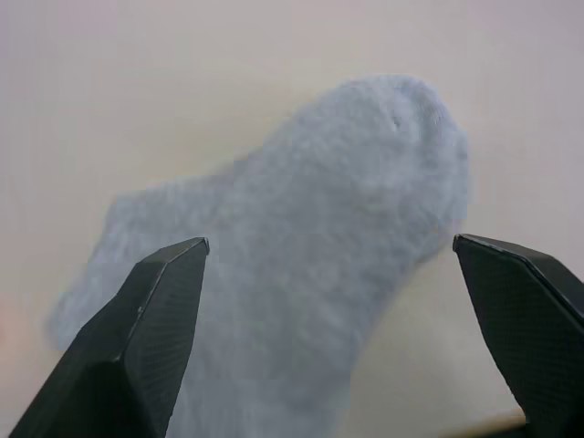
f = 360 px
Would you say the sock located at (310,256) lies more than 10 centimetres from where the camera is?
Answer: yes
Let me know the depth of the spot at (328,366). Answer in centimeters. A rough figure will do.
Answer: Depth: 12 centimetres.
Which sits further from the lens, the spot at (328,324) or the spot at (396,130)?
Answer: That would be the spot at (396,130).
